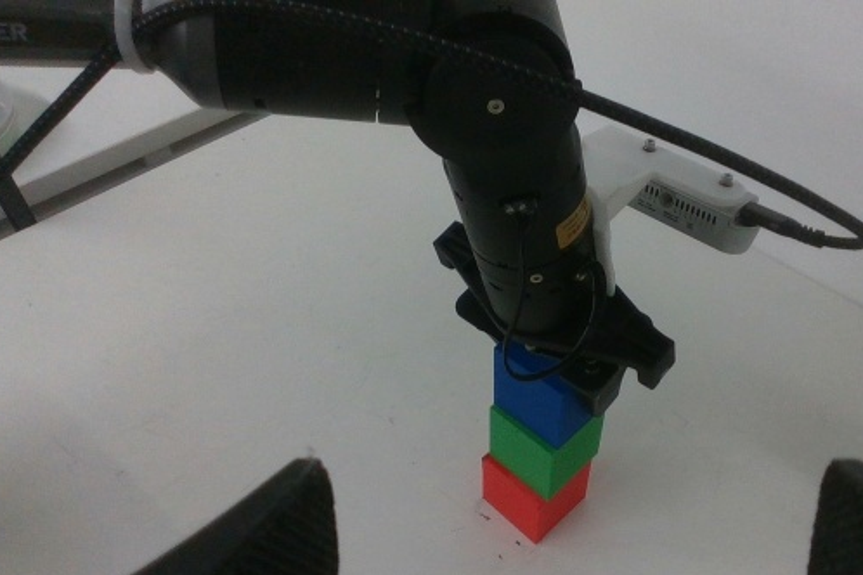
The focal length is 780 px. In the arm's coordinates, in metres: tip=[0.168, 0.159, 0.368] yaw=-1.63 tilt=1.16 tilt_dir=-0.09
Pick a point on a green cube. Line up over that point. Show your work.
Green cube: pixel (545, 466)
Where the gripper would land: below the picture
Gap right in the picture ≈ 0.020 m
Gap up in the picture ≈ 0.201 m
Picture right, in the arm's axes = (cos(yaw), sin(yaw)) = (cos(-1.63), sin(-1.63)) = (-0.059, -0.998)
Picture up, in the arm's axes = (-sin(yaw), cos(yaw)) = (0.998, -0.059)
Move = gap right · picture right + gap up · picture up = 0.020 · (-0.059, -0.998) + 0.201 · (0.998, -0.059) = (0.199, -0.032) m
Target = tip + move = (0.168, 0.159) + (0.199, -0.032) = (0.367, 0.127) m
Distance to move = √(0.199² + (-0.032)²) = 0.202 m
Already lined up (within 0.02 m)? 0.202 ≥ 0.02, so no
